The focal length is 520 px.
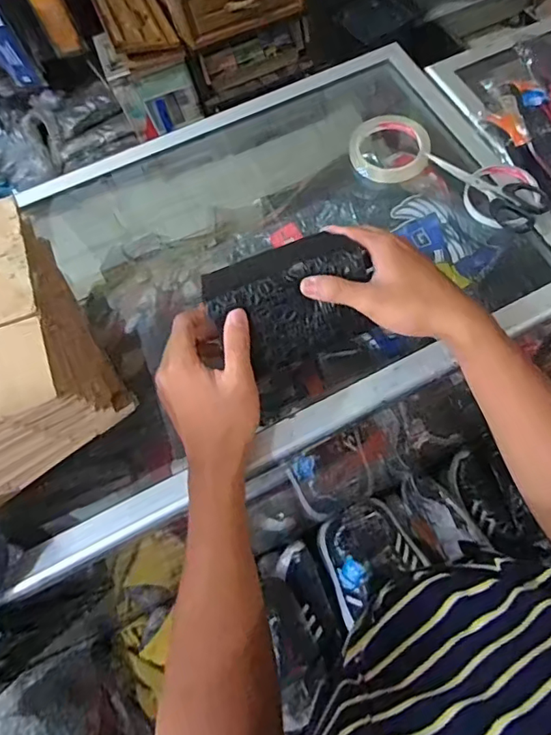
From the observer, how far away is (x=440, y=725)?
338 mm

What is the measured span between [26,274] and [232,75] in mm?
1562

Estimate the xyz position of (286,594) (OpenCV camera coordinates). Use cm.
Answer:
(2.9, 42.5, 112.0)

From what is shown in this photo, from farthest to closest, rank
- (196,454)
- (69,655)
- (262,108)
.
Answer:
1. (69,655)
2. (262,108)
3. (196,454)

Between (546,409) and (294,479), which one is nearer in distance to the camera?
(546,409)

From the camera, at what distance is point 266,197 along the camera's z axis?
739 millimetres

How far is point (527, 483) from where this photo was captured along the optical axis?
1.413 feet

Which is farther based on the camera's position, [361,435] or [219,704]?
[361,435]

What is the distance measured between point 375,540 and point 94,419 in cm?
83.9

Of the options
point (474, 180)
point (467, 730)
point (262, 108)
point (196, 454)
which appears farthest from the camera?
point (262, 108)

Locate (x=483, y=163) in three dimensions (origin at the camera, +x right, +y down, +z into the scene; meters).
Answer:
(0.251, -0.246, 0.565)

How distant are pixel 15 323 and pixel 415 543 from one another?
1023 mm

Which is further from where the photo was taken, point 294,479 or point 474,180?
point 294,479

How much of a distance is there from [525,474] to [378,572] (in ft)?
2.607

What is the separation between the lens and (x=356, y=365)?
0.644m

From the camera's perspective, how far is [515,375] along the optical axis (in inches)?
16.04

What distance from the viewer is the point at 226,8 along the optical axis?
139.3 centimetres

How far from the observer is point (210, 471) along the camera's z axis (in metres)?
0.456

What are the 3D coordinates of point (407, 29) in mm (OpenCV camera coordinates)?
(460, -1185, 1583)

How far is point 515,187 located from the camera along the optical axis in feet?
1.738

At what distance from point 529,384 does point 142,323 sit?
49.3 cm

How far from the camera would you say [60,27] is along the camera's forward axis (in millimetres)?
1556

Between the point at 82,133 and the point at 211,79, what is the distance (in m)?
0.501
